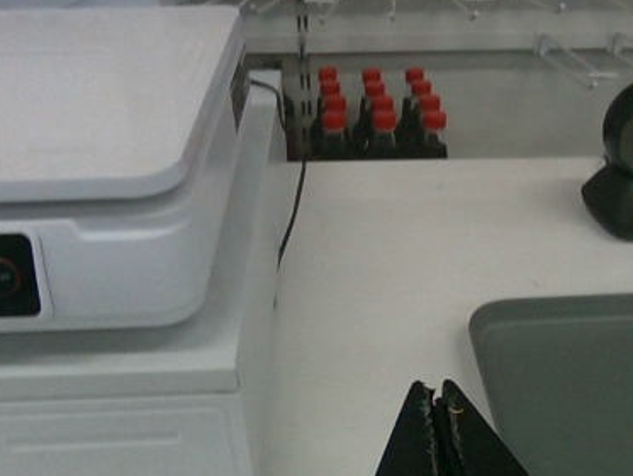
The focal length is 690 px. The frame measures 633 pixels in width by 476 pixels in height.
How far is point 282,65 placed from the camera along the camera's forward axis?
1162 mm

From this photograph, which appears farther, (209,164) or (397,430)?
(209,164)

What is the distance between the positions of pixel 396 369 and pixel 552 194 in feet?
0.98

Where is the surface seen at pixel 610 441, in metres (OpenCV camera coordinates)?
(0.173, 0.120, 0.388)

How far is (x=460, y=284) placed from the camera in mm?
537

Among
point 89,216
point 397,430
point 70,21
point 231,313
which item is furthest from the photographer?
point 70,21

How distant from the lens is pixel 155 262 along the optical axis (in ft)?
0.95

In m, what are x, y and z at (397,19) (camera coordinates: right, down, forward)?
(0.133, -0.357, 1.115)

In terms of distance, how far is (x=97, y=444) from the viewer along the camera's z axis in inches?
12.93

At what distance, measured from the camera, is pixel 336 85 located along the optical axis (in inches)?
41.55

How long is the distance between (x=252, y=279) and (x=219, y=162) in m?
0.07

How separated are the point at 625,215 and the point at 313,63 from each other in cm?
69.9

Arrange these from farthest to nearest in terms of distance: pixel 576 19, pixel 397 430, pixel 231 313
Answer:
1. pixel 576 19
2. pixel 231 313
3. pixel 397 430

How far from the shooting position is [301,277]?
555mm

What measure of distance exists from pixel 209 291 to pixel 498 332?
0.22 meters

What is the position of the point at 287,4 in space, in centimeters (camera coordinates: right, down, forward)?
(-4.5, -37.6, 111.1)

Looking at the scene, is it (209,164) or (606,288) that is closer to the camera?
(209,164)

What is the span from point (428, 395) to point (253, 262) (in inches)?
11.78

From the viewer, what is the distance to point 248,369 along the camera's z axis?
1.127ft

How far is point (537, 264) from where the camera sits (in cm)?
55.7

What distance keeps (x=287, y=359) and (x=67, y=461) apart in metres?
0.17

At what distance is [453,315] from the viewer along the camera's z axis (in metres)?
0.51

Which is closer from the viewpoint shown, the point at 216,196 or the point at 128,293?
the point at 128,293
